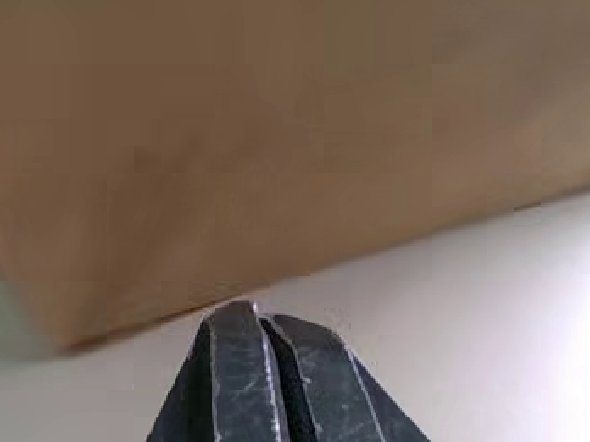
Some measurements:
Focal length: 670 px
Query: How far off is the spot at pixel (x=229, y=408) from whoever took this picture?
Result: 0.065m
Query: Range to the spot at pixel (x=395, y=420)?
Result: 0.070m
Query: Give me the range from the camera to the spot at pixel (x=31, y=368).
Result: 0.142m
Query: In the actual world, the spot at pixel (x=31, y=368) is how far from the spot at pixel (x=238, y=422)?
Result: 0.096m
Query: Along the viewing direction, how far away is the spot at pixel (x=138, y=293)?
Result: 0.151m
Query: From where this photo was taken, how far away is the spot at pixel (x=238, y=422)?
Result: 0.064m
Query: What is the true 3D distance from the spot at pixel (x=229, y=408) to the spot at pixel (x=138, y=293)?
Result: 0.091m
